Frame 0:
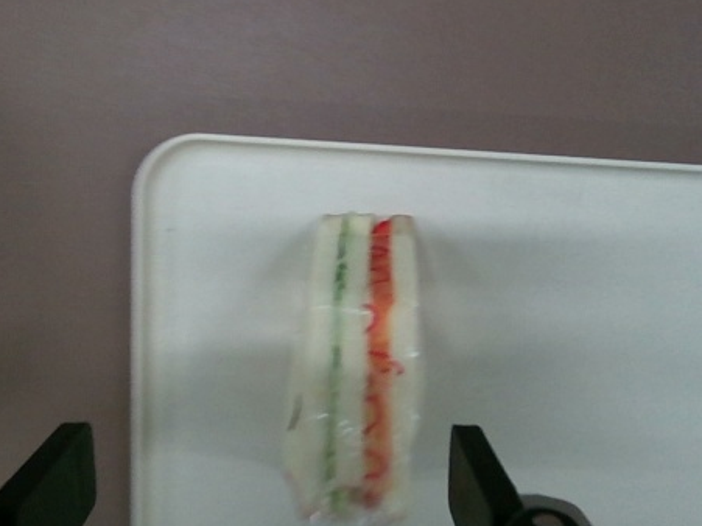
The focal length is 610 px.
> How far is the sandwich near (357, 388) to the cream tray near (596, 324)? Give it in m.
about 0.154 m
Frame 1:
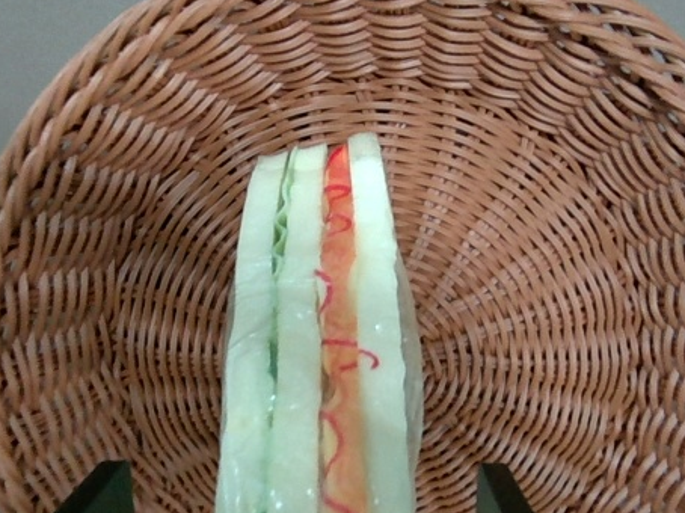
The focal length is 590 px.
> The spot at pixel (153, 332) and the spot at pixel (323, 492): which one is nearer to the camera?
the spot at pixel (323, 492)
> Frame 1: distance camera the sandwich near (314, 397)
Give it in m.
about 0.151 m
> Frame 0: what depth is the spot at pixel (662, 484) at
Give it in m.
about 0.359 m
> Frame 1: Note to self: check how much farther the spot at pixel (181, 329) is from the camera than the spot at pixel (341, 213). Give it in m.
about 0.059 m
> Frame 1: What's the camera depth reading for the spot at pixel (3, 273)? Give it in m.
about 0.203 m
